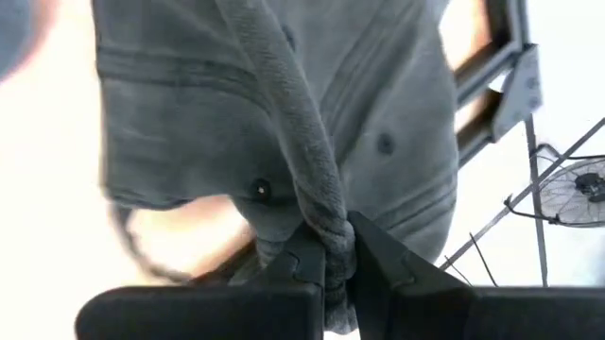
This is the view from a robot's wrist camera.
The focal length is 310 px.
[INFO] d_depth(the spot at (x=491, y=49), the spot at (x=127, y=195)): 87 millimeters
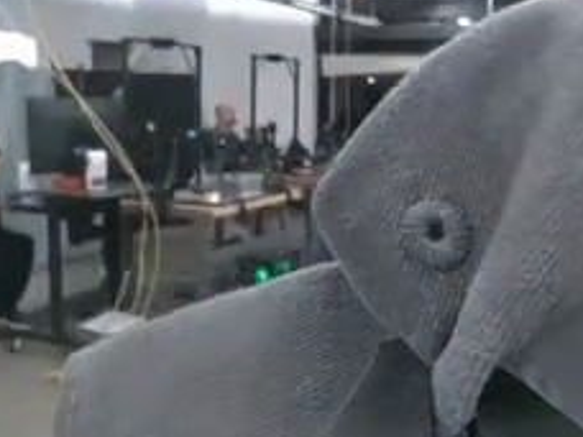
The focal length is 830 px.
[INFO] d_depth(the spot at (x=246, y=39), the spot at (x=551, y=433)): 5300 millimeters
